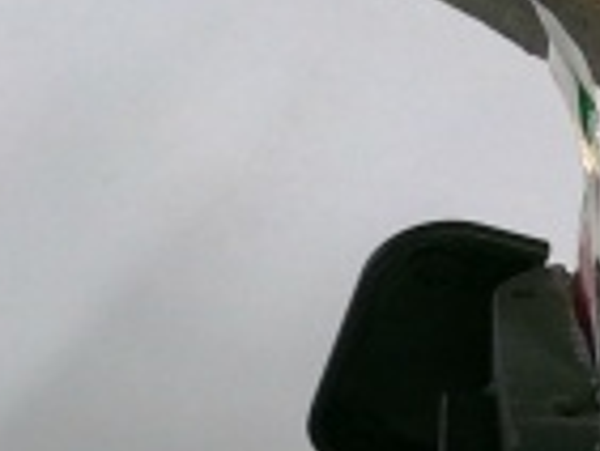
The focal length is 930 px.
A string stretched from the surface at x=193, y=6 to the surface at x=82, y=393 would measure 18.1 cm.
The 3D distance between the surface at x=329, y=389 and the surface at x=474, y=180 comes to 21.5 cm.
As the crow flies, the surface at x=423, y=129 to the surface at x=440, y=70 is 3.8 cm.
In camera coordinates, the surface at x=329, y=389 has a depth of 19.0 cm.
